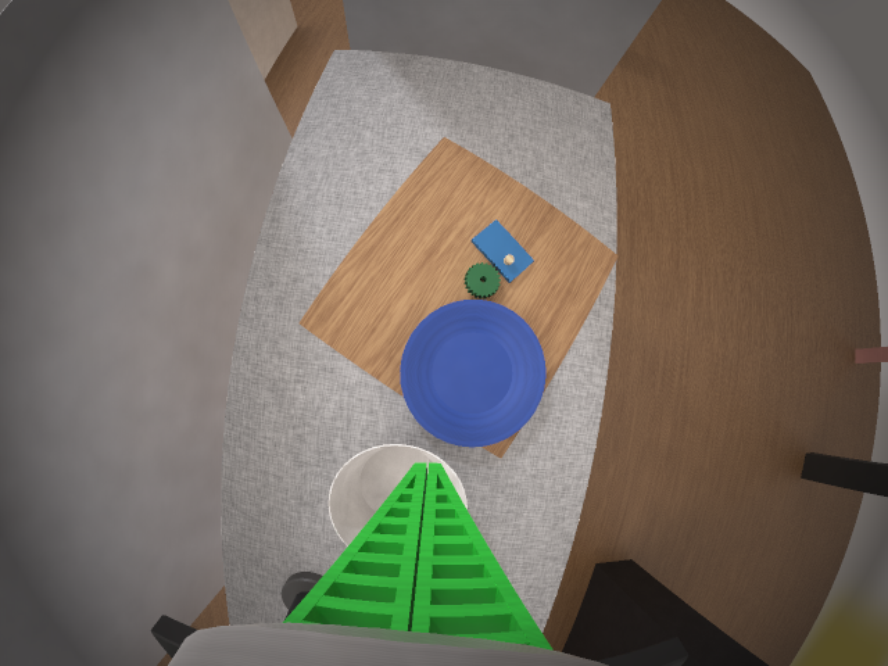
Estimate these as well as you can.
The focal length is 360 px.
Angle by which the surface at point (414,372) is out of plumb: 62 deg
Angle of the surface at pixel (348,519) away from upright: 13 deg
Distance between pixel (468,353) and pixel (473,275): 100 millimeters
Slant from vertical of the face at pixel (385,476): 90 deg
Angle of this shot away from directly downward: 7 deg
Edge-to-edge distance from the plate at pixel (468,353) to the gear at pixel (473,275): 9 millimeters
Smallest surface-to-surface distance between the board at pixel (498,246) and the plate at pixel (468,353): 40 millimeters
